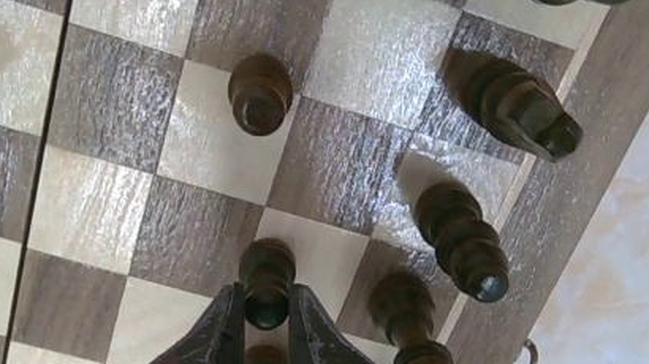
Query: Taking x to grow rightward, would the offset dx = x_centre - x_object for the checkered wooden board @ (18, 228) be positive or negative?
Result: positive
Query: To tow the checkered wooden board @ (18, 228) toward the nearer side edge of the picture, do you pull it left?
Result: yes
